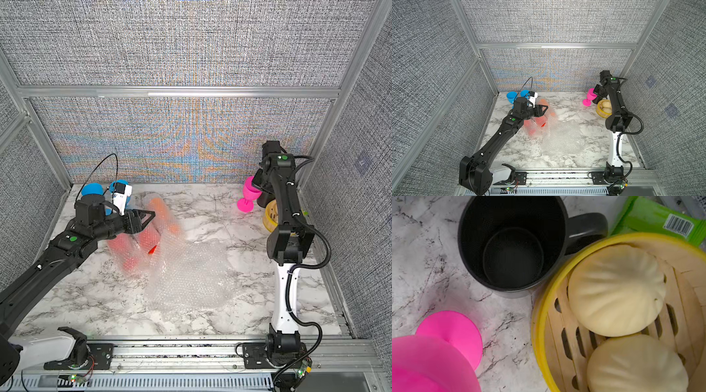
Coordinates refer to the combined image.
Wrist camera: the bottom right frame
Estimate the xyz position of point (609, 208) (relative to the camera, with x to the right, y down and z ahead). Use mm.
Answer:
(60, -85, 287)

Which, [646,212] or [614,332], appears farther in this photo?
[646,212]

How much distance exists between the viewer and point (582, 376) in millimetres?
227

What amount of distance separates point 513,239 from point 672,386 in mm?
194

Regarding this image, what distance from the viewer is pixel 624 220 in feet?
0.90

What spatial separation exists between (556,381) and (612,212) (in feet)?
0.60

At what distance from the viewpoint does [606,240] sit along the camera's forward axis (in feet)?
0.68

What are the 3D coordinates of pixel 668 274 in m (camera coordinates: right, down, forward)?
(0.105, -0.014, 0.254)

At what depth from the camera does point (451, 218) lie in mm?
264

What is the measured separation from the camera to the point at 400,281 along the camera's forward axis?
0.25 meters

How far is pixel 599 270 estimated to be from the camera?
0.663ft

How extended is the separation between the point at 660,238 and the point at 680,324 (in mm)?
84

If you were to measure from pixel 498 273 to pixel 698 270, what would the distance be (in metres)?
0.18

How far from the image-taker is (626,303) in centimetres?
20.2

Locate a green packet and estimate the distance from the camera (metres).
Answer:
(662, 220), 0.276 metres

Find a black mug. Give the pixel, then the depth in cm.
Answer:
(513, 235), 26.5 cm

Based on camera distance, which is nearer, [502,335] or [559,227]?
[559,227]

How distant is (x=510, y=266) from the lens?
0.26m

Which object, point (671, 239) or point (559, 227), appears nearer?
point (559, 227)
